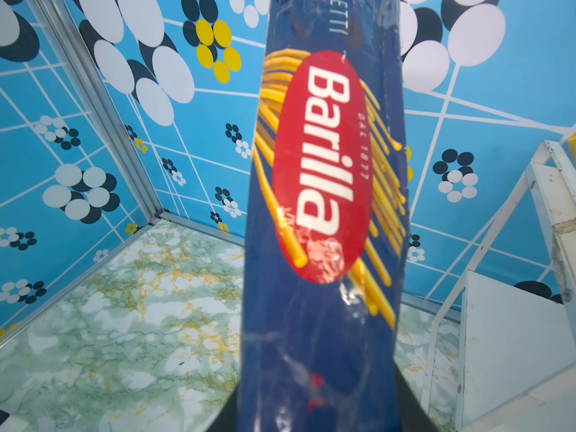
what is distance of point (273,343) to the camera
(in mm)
61
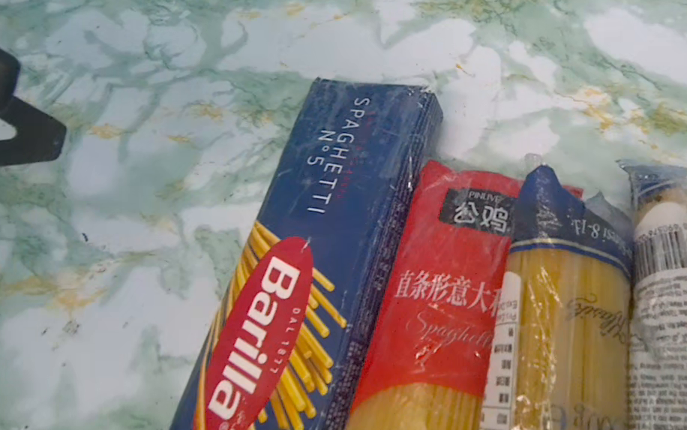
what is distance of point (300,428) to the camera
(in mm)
220
